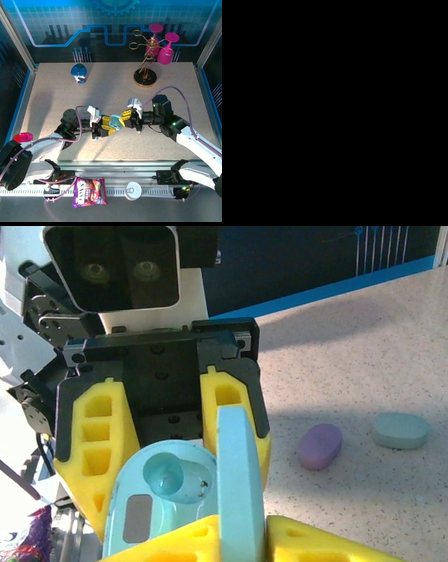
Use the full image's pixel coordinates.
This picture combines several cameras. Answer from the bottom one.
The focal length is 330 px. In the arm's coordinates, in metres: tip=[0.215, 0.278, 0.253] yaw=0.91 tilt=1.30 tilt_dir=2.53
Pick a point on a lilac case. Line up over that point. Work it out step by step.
Lilac case: pixel (319, 445)
Spot straight below the gripper: (247, 532)
Gap right in the image: about 0.052 m
Gap up in the image: about 0.212 m
Image right, in the arm's axes = (cos(yaw), sin(yaw)) = (cos(0.91), sin(0.91)) = (0.614, 0.790)
Image up, in the arm's axes = (-sin(yaw), cos(yaw)) = (-0.790, 0.614)
Move = gap right * image right + gap up * image up = 0.052 * (0.614, 0.790) + 0.212 * (-0.790, 0.614) = (-0.136, 0.171) m
Target = tip + move = (0.215, 0.278) + (-0.136, 0.171) = (0.079, 0.449) m
Length of the move = sqrt((-0.136)^2 + 0.171^2) = 0.218 m
Already lined up (within 0.02 m)? 0.218 >= 0.02, so no
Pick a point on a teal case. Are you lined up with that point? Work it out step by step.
Teal case: pixel (400, 429)
Spot straight below the gripper: (247, 532)
Gap right in the image: about 0.146 m
Gap up in the image: about 0.220 m
Image right, in the arm's axes = (cos(yaw), sin(yaw)) = (cos(0.91), sin(0.91)) = (0.614, 0.790)
Image up, in the arm's axes = (-sin(yaw), cos(yaw)) = (-0.790, 0.614)
Move = gap right * image right + gap up * image up = 0.146 * (0.614, 0.790) + 0.220 * (-0.790, 0.614) = (-0.084, 0.250) m
Target = tip + move = (0.215, 0.278) + (-0.084, 0.250) = (0.131, 0.528) m
Length of the move = sqrt((-0.084)^2 + 0.250^2) = 0.264 m
Lined up (within 0.02 m)? 0.264 >= 0.02, so no
